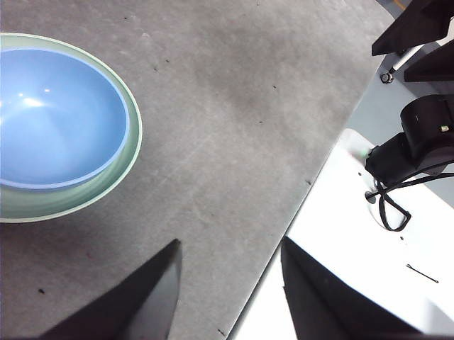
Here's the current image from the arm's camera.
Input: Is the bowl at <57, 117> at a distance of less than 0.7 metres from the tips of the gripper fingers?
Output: Yes.
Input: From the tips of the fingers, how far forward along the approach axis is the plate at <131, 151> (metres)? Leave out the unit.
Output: 0.185
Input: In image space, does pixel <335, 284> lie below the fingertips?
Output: Yes.
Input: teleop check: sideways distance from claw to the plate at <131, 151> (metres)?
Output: 0.096 to the left
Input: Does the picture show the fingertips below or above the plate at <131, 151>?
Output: Below.
